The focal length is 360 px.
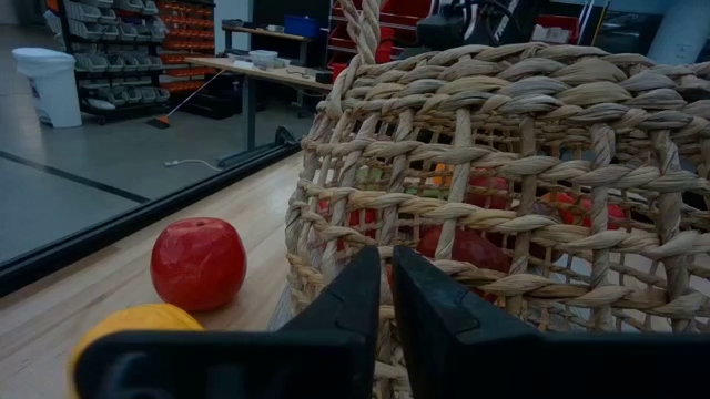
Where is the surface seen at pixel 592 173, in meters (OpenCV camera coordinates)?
(0.077, -0.009, 0.116)

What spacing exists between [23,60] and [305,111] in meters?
2.072

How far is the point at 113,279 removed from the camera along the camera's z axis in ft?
1.066

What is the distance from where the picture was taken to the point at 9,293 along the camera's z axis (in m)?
0.296

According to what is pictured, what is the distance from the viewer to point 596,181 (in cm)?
11.6

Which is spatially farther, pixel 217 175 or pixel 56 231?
pixel 56 231

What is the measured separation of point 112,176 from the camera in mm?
2089

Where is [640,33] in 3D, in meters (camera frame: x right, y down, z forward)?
(2.234, -1.327, 2.807)

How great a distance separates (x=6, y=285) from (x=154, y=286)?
12.0cm

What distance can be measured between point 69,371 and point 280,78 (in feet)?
6.691

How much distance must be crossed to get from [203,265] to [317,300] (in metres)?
0.254

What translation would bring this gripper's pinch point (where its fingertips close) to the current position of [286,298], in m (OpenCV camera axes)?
(-0.076, 0.071, 0.222)

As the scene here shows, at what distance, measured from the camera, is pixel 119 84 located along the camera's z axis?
293.2 centimetres

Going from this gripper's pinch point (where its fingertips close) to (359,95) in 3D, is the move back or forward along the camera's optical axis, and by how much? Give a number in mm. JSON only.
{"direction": "forward", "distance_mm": 79}

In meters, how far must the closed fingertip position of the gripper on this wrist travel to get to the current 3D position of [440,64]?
0.100

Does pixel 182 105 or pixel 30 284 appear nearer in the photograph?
pixel 30 284

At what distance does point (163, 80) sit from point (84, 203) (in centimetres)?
178.5

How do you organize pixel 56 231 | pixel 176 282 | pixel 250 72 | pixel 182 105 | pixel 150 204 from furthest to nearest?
pixel 182 105 > pixel 250 72 > pixel 56 231 > pixel 150 204 > pixel 176 282

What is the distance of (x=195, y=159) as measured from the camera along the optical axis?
250.0 cm

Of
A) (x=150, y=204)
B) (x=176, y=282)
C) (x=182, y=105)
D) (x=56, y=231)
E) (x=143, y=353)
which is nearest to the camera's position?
(x=143, y=353)

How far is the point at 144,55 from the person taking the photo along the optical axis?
3027mm

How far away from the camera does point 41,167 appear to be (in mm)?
2099

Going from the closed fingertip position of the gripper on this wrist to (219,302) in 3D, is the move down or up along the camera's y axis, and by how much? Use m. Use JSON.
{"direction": "down", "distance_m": 0.066}

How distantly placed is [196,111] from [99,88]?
766 mm

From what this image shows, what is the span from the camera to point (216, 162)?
2.473 m

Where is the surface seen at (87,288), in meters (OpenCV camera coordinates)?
(-0.237, 0.076, 0.311)

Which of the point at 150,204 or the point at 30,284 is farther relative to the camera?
the point at 150,204
